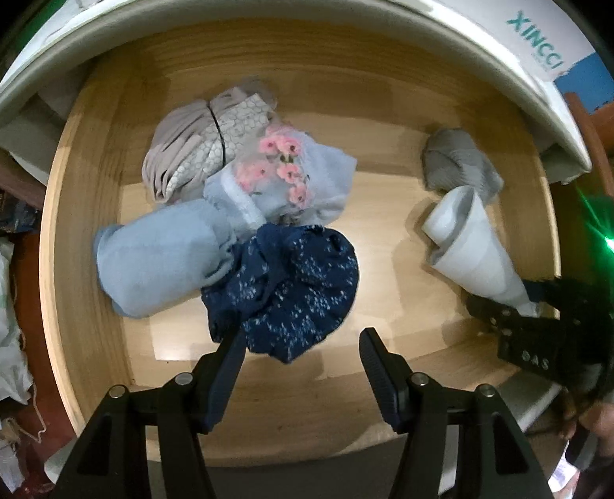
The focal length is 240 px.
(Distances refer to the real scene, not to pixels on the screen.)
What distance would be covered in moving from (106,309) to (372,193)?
221 mm

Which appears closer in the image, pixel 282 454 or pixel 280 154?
pixel 282 454

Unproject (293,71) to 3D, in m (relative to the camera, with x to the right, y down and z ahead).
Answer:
(-0.011, -0.172, 0.187)

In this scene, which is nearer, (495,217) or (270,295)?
(270,295)

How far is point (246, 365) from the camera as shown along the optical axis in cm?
15.5

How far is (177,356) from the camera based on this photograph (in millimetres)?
144

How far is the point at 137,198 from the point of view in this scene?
5.91 inches

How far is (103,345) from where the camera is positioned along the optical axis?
10.9 cm

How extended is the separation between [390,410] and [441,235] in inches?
5.74

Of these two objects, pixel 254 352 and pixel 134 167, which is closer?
pixel 254 352

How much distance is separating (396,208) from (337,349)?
12.3cm

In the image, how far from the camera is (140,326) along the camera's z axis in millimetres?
140

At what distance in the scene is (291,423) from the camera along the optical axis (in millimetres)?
107

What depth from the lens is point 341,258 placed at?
0.13 metres

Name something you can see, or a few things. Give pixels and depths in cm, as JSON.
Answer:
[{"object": "light blue roll", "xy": [160, 258], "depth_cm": 10.3}, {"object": "open wooden drawer", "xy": [319, 404], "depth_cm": 12.8}]

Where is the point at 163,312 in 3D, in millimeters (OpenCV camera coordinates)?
(-102, 43, 146)

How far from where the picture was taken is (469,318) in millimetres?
197

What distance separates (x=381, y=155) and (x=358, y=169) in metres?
0.03
